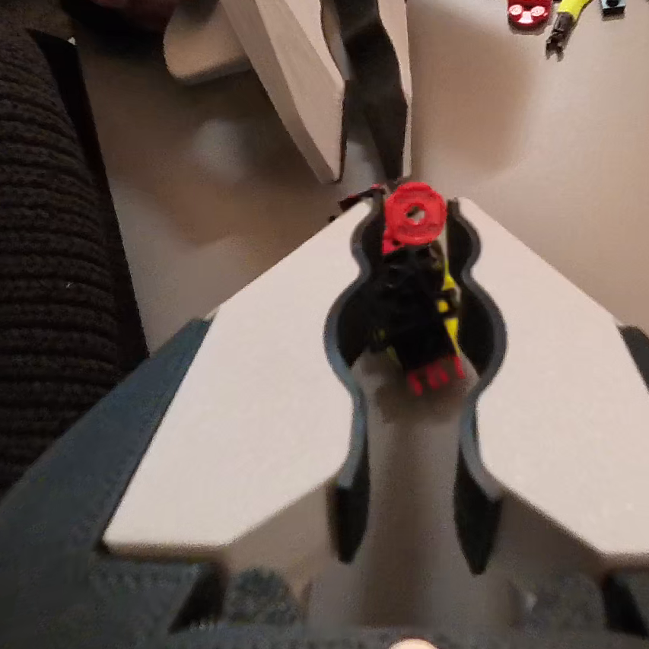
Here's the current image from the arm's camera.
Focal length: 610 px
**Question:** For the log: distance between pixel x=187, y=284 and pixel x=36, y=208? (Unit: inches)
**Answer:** 2.2 inches

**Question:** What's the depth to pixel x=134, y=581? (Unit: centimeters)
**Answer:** 6.8 centimeters

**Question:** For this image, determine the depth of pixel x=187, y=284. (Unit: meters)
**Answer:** 0.218 meters

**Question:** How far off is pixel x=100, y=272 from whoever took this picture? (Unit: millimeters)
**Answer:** 190 millimeters

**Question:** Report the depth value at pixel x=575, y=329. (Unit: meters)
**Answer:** 0.089 meters

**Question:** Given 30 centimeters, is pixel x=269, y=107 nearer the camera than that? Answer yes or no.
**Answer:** yes

